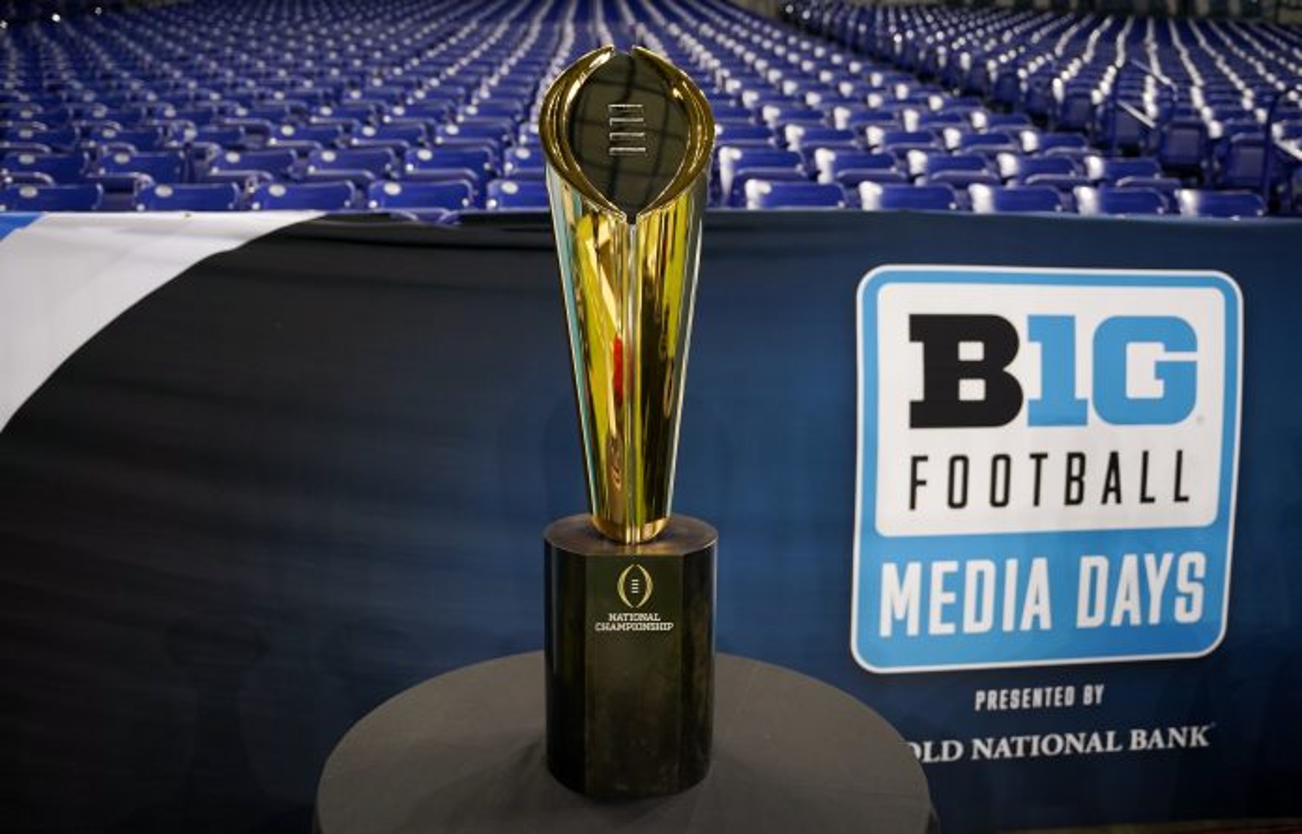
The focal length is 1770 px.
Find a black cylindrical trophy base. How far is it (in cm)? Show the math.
Location: (631, 659)
Opposite edges: (627, 793), (631, 546)
Apparent size = √((631 - 627)² + (793 - 546)²) = 247 px
Actual size ≈ 27.6 cm
Depth = focal length · actual size / apparent size = 1770 · 27.6 / 247 = 197.8 cm
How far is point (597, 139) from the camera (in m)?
1.877
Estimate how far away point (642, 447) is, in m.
1.961
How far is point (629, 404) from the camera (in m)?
1.939
